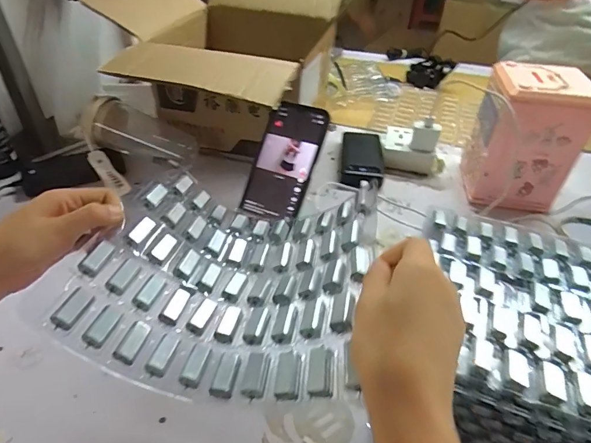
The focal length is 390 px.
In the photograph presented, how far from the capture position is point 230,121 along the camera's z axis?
661mm

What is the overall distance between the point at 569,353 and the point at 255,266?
0.262m

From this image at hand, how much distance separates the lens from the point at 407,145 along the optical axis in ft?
2.281

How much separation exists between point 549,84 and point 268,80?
0.382 meters

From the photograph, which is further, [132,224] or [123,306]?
[132,224]

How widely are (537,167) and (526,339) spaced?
1.149 feet

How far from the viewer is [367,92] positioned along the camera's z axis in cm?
88.6

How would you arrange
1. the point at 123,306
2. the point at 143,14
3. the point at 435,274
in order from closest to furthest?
the point at 435,274, the point at 123,306, the point at 143,14

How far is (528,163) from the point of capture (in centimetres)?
58.4

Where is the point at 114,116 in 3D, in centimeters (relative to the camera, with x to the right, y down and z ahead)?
(-30.7, -17.9, 65.5)

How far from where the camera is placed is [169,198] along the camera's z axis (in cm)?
37.3

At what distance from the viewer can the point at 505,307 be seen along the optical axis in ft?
1.161

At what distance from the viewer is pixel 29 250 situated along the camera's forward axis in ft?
0.903

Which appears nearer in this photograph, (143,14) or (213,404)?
(213,404)

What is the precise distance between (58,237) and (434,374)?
0.877 ft

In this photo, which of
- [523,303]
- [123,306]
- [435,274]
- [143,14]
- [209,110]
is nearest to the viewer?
[435,274]

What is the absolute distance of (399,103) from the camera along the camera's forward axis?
2.849 feet

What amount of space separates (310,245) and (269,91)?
0.255m

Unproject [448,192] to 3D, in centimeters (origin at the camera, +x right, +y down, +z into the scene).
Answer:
(25.5, -4.8, 68.0)

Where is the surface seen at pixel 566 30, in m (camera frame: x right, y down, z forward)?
(0.646, -0.457, 0.982)

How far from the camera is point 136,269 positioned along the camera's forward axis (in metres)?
0.308

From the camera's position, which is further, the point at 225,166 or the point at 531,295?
the point at 225,166

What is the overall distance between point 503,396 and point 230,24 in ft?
2.305
